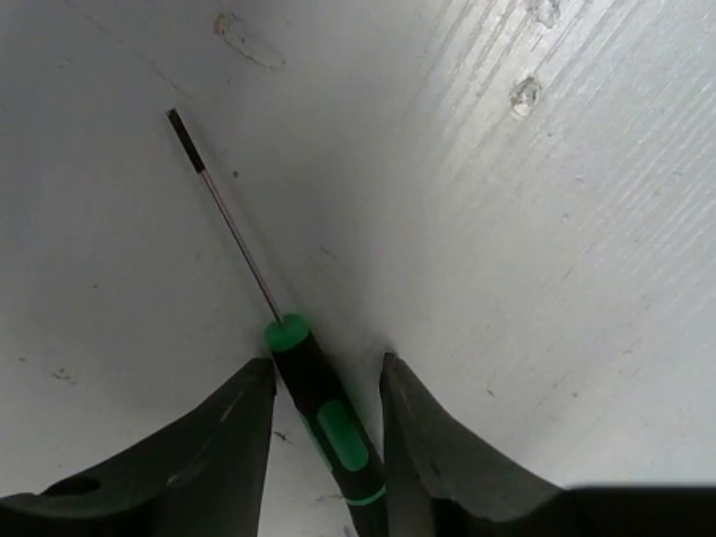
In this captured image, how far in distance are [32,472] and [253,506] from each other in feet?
0.29

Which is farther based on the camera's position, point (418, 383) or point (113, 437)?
point (113, 437)

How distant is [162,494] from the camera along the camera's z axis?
0.07 metres

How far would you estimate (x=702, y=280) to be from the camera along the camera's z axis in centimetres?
13.5

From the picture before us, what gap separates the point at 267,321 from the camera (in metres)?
0.14

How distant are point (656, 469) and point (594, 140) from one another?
0.10m

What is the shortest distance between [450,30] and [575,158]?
1.37 inches

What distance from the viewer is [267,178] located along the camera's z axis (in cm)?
12.5

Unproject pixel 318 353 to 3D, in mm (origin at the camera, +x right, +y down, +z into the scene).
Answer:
(-9, 19, 141)

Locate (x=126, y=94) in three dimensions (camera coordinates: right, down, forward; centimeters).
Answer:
(-4.3, -3.2, 11.7)

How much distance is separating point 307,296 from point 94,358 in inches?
2.17

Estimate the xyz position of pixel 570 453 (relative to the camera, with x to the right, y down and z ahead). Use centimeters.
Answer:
(5.6, 4.9, 16.1)

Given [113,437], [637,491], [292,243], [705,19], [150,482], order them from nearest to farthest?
[637,491] < [150,482] < [705,19] < [292,243] < [113,437]

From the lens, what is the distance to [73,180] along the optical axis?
125 millimetres

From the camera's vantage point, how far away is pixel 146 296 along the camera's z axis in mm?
139

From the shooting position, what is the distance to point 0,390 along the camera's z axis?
6.02 inches

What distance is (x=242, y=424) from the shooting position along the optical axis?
10.4 centimetres

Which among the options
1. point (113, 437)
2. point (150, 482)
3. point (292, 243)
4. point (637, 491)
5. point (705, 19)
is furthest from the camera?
point (113, 437)

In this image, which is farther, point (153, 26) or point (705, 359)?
point (705, 359)

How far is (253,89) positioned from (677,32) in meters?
0.08

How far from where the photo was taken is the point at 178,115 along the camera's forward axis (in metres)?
0.12

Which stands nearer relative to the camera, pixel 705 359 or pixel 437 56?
pixel 437 56
